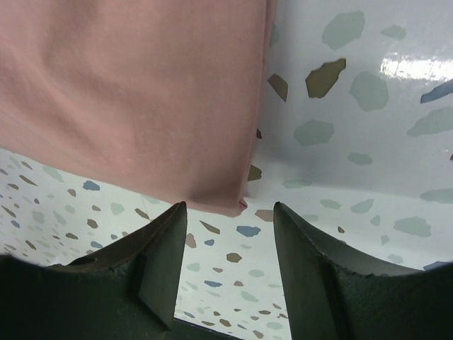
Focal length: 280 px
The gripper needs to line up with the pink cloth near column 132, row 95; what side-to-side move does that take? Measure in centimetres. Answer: 4.5 cm left.
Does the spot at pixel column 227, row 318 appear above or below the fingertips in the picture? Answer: Below.
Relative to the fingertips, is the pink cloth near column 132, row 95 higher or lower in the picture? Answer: Higher.
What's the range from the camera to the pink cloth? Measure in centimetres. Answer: 12.9 cm.
